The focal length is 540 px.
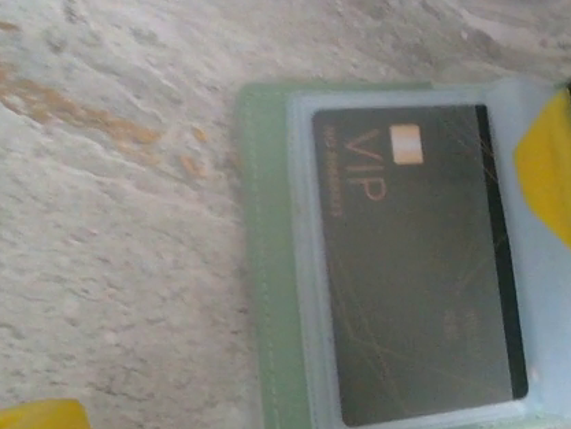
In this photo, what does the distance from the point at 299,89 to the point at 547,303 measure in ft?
0.315

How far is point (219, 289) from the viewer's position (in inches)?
5.91

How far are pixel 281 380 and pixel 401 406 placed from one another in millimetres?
33

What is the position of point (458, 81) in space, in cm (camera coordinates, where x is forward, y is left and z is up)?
(16.4, -5.4, 4.2)

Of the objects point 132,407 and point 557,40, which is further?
point 557,40

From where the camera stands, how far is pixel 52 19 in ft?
0.525

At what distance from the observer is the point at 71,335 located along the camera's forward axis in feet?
0.480

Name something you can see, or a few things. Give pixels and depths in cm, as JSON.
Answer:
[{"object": "thin black rectangular credit card", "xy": [418, 269], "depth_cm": 14.5}]

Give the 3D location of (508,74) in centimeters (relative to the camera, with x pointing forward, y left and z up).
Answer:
(16.6, -7.1, 4.5)

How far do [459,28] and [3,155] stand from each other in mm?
138

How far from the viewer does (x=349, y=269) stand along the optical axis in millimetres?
144

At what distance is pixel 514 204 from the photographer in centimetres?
15.0

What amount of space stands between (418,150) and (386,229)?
0.082 feet

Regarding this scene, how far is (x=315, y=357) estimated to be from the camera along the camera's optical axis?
5.54 inches

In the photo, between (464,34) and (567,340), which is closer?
(567,340)

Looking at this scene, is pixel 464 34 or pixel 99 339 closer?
pixel 99 339

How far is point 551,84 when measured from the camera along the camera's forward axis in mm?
165

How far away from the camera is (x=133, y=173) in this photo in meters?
0.154
